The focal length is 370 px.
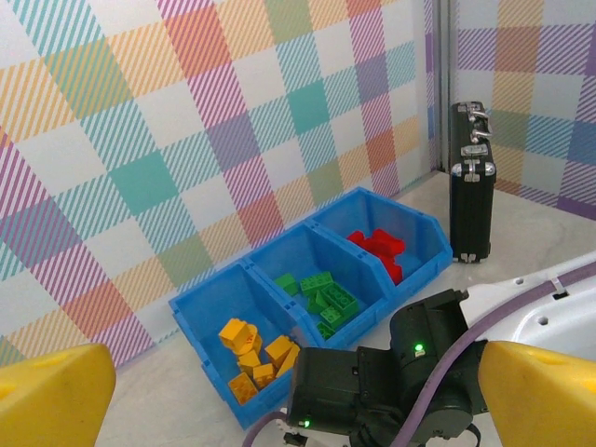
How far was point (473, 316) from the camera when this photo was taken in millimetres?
250

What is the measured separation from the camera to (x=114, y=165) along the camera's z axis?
581 millimetres

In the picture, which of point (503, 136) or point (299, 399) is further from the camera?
point (503, 136)

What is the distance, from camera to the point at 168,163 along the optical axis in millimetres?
627

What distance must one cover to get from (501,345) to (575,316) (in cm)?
17.8

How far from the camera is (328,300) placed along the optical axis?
0.665 meters

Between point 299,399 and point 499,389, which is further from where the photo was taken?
point 299,399

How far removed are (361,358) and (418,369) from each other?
60 mm

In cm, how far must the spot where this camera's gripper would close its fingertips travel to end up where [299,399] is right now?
21.8

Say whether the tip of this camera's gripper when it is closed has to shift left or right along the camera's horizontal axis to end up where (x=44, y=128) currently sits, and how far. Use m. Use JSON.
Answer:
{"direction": "left", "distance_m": 0.353}

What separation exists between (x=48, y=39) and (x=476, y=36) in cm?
81.6

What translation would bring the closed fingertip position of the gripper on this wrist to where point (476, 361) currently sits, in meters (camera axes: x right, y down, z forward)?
(0.115, 0.051, 0.135)

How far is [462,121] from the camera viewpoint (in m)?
0.706

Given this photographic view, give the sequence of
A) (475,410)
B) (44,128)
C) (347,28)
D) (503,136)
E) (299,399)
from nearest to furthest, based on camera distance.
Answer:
(475,410), (299,399), (44,128), (347,28), (503,136)

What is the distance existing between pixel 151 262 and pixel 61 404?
0.641 m

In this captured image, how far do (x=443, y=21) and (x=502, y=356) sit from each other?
0.926 meters

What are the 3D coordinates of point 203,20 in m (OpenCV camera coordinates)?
(-0.142, -0.324, 0.575)

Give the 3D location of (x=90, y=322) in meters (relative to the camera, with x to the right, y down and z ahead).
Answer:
(-0.364, 0.177, 0.654)

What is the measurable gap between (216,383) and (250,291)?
229mm

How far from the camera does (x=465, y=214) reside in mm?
625

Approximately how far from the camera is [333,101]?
0.767 metres

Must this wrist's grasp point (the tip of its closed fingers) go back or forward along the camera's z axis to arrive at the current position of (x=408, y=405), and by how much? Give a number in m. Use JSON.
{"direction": "forward", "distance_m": 0.166}

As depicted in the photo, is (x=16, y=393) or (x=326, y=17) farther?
(x=326, y=17)

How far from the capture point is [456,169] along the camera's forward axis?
590 millimetres

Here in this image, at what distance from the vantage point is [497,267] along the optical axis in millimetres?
673

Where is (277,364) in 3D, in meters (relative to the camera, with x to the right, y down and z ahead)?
(-0.024, 0.227, 0.591)

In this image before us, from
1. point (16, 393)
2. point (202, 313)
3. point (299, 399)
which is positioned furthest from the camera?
point (202, 313)
